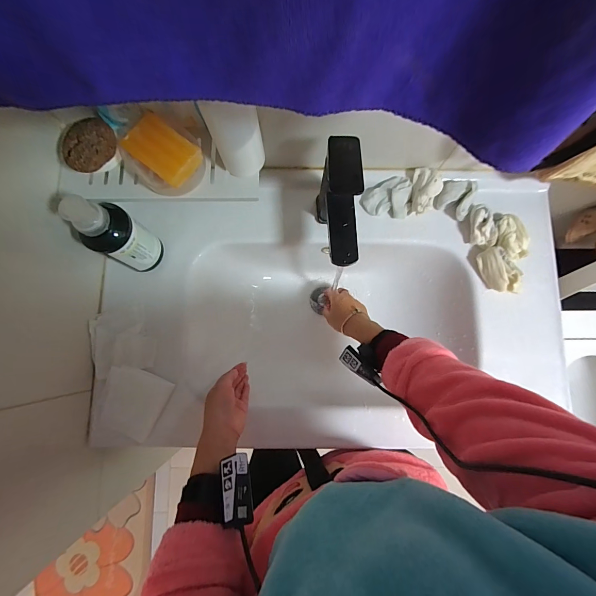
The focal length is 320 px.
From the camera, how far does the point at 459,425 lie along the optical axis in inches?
12.45

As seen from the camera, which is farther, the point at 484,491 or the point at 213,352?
the point at 213,352

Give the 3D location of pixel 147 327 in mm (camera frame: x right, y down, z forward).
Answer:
(-259, 51, 543)

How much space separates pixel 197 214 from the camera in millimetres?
560

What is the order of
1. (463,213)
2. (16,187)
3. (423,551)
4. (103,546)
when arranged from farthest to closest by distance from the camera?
(103,546) → (463,213) → (16,187) → (423,551)

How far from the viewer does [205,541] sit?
12.90 inches

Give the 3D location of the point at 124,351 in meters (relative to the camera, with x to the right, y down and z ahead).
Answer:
(-0.286, 0.088, 0.521)

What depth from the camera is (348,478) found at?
0.34 meters

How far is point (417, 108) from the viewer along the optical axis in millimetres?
227

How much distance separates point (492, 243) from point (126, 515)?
1454mm

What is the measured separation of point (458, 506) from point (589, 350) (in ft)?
3.73

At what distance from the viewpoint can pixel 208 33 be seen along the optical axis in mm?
186

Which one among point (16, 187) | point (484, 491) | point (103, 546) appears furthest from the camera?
point (103, 546)

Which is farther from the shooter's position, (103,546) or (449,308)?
(103,546)

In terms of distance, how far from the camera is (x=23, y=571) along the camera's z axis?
38.6cm

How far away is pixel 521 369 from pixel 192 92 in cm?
62.0

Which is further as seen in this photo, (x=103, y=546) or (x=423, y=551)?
(x=103, y=546)

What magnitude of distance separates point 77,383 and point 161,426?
0.15 meters

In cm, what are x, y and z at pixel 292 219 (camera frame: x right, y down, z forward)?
(-1.0, -14.3, 58.0)

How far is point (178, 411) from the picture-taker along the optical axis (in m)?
0.51

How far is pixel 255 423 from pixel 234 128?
0.44 m

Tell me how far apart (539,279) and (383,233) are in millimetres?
281

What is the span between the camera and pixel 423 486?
28.3cm
